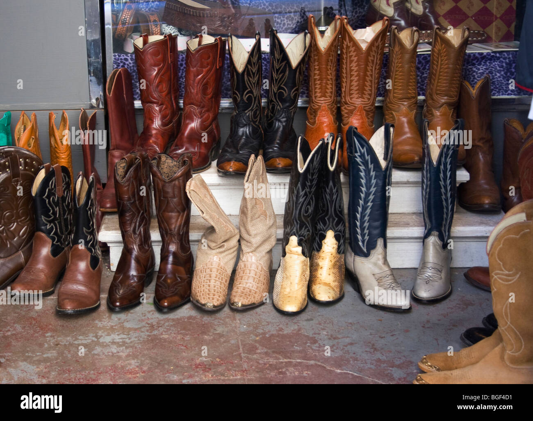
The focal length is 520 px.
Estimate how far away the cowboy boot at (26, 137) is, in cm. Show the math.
Endpoints: (34, 112), (40, 158)
True span ≈ 25.0 cm
Apparent span = √((40 − 34)² + (158 − 112)²) = 46 px
Distance = focal length × true span ÷ apparent span = 520 × 25.0 ÷ 46 = 282.6 cm
